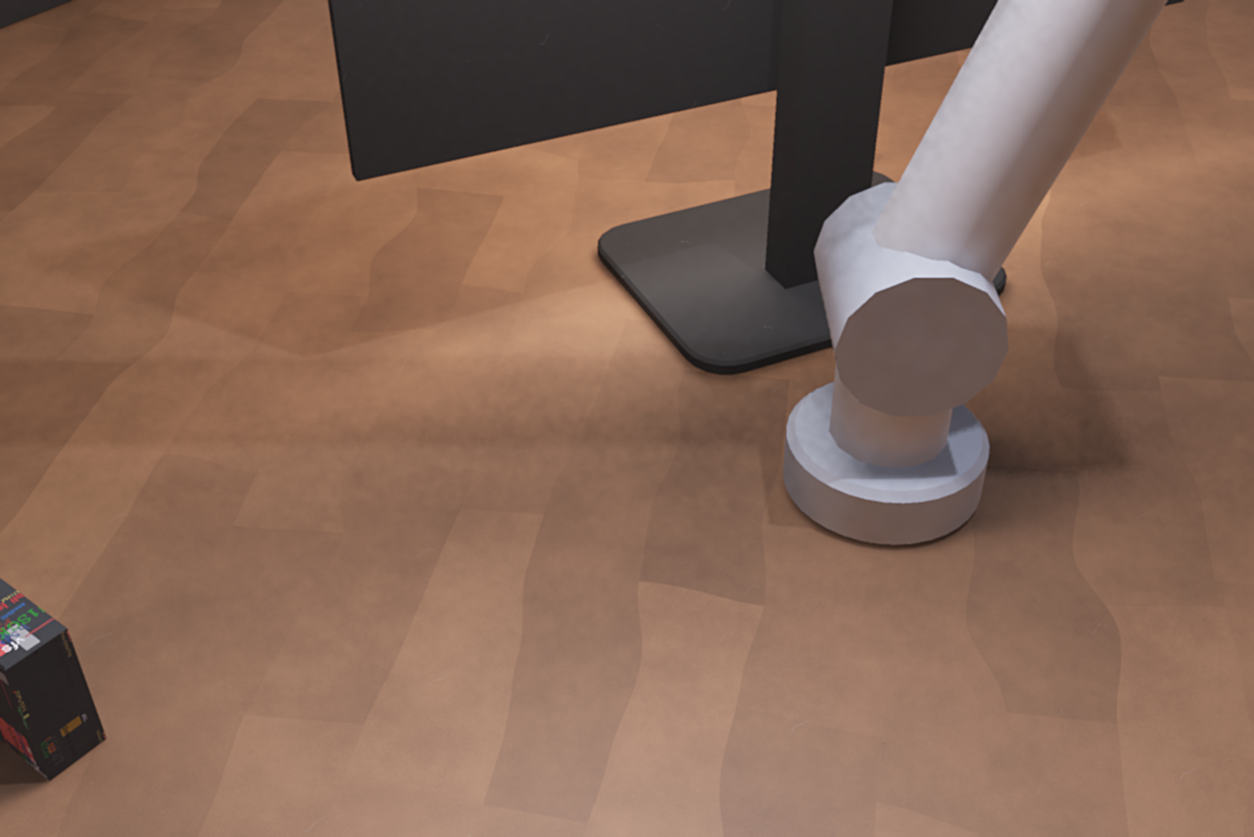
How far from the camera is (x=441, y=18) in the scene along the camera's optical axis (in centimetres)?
69.2

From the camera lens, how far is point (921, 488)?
0.675 metres

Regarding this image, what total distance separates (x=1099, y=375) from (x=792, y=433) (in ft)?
0.692

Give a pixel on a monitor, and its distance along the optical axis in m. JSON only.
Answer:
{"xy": [644, 68], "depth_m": 0.758}

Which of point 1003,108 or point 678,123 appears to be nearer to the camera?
point 1003,108

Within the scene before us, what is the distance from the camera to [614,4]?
729mm

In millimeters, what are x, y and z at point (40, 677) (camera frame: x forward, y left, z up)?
(559, 232, -103)

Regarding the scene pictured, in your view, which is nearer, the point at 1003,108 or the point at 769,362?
the point at 1003,108

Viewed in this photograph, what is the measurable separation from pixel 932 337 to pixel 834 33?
225mm

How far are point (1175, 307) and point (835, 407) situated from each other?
0.290m

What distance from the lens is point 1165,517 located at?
27.94 inches

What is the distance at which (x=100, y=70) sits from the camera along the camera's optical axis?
1135 mm

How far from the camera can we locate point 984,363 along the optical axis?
63.3 centimetres

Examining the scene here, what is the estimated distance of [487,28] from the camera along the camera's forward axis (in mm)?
705

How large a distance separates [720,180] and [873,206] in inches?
13.26

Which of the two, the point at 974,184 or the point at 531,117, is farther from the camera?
the point at 531,117

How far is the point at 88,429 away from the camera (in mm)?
770

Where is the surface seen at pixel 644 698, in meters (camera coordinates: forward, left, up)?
(0.619, -0.008, -0.123)
